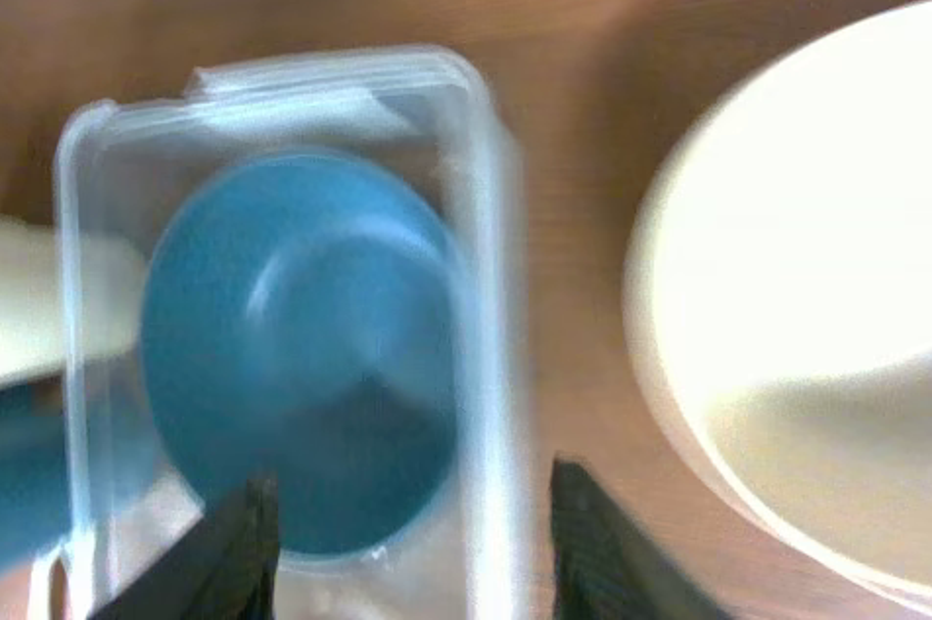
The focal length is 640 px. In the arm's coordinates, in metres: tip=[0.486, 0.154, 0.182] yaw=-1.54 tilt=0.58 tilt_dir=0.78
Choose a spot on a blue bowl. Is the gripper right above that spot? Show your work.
Blue bowl: pixel (296, 376)
Going straight down, the gripper lands at: (583, 340)
Offset right in the picture ≈ -0.130 m
Offset up in the picture ≈ -0.022 m
Picture right, in the arm's axes = (cos(yaw), sin(yaw)) = (cos(-1.54), sin(-1.54)) = (0.031, -1.000)
Picture up, in the arm's axes = (-sin(yaw), cos(yaw)) = (1.000, 0.031)
Move = offset right × picture right + offset up × picture up = -0.130 × (0.031, -1.000) + (-0.022) × (1.000, 0.031) = (-0.026, 0.129) m
Goal = tip + move = (0.486, 0.154) + (-0.026, 0.129) = (0.460, 0.283) m
Length of the move = √((-0.026)² + 0.129²) = 0.132 m
Lined up (within 0.02 m)? 0.132 ≥ 0.02, so no
